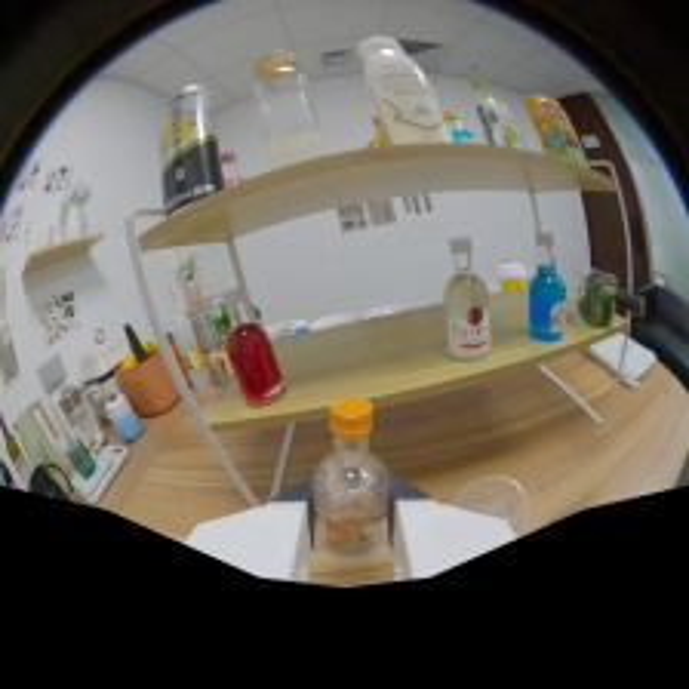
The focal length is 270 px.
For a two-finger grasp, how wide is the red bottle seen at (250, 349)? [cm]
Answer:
3.3 centimetres.
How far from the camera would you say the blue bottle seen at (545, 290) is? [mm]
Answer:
181 millimetres.
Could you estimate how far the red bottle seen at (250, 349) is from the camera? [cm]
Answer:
20.2 centimetres.
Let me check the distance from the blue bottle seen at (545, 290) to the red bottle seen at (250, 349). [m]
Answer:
0.254 metres.
